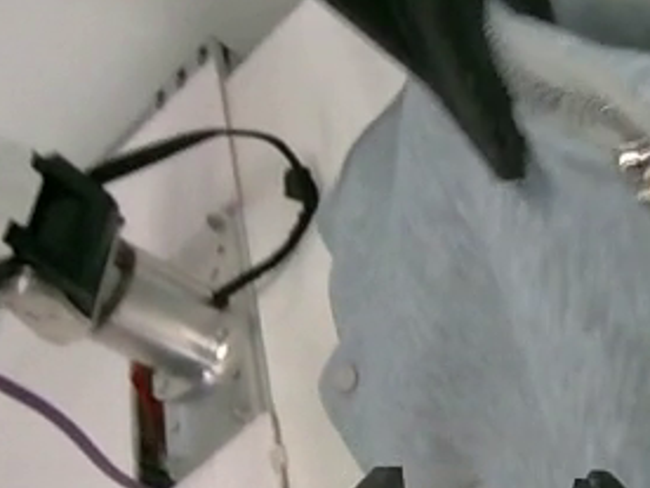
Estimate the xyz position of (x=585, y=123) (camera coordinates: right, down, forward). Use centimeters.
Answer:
(4.4, -2.1, 15.6)

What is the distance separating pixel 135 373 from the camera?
0.671m

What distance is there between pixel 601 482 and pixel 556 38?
77 mm

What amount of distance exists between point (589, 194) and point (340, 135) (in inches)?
19.41

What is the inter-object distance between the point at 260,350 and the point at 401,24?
43.7 centimetres

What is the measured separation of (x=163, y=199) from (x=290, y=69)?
15.0 centimetres

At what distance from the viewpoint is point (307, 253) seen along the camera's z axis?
61.7 cm

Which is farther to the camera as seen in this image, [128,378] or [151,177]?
[151,177]

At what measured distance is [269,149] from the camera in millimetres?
720

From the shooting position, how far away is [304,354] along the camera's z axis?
1.864 feet

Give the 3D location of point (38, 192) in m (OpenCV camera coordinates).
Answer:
(-0.152, -0.026, 0.546)

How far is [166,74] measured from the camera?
0.924 metres

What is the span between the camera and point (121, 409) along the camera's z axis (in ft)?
2.264

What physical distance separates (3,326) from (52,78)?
0.233 meters

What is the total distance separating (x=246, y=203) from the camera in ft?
2.311

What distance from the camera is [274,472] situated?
0.529 metres

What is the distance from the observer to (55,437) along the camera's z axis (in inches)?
29.48

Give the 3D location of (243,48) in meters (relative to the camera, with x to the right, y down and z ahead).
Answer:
(-0.070, -0.178, 0.912)

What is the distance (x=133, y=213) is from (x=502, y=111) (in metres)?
0.687
